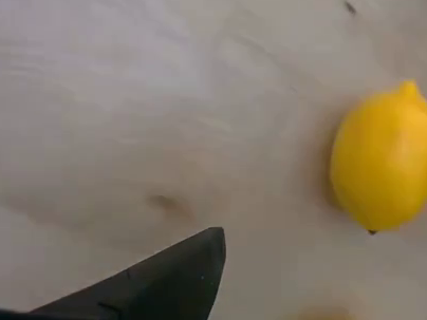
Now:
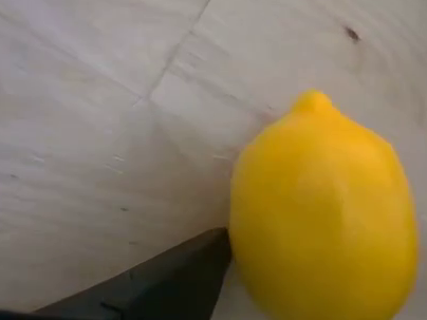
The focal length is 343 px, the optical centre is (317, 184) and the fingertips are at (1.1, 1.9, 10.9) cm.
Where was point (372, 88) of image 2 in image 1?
[365, 50]
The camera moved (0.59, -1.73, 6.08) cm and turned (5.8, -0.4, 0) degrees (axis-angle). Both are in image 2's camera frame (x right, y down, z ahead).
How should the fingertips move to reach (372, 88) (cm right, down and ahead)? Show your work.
In image 1: (365, 50)
Lens distortion: small
With the camera's turn undone = (365, 50) rotated by (-5.8, 0.4, 0) degrees = (366, 89)
Disparity in x = 366 - 372 = -6 px, too small to triangulate
Estimated depth ~ 13.9 cm
Right of the camera = (x - centre x) * depth / focal length = (372 - 317) * 13.9 / 343 = 2.2 cm
Down from the camera = (y - centre y) * depth / focal length = (88 - 184) * 13.9 / 343 = -3.9 cm
From the fingertips = (right, down, depth) - fingertips = (2.2, -3.9, 13.9) - (1.1, 1.9, 10.9) = (1.1, -5.8, 3.0) cm
Between the fingers? no
